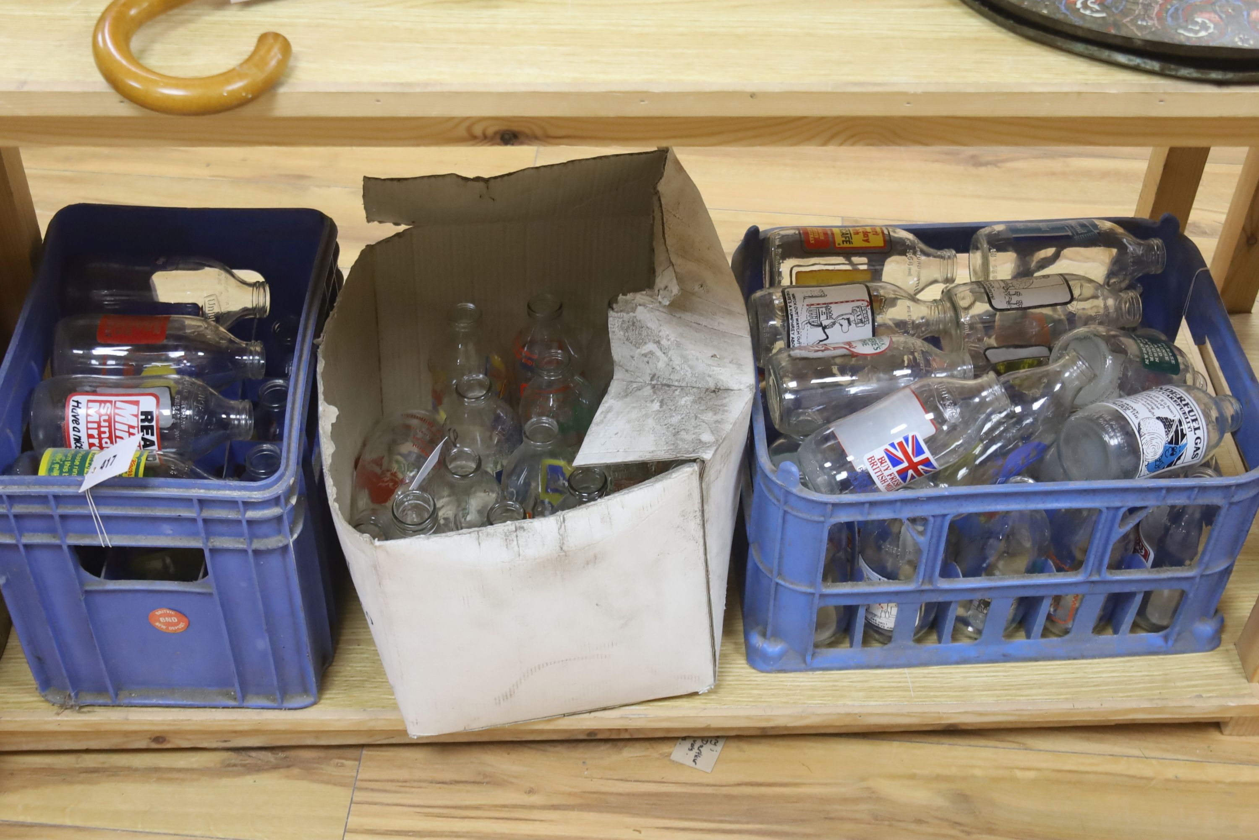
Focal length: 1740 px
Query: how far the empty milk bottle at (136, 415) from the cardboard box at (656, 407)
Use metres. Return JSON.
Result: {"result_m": 0.48}
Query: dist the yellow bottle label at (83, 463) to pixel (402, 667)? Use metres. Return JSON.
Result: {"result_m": 0.34}
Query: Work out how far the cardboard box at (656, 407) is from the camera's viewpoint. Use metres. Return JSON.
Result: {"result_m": 1.56}
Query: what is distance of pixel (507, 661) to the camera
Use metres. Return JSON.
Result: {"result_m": 1.61}
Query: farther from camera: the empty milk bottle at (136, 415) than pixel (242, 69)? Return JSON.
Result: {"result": true}
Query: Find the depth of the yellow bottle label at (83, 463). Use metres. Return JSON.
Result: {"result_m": 1.53}
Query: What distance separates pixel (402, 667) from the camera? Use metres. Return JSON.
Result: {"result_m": 1.60}
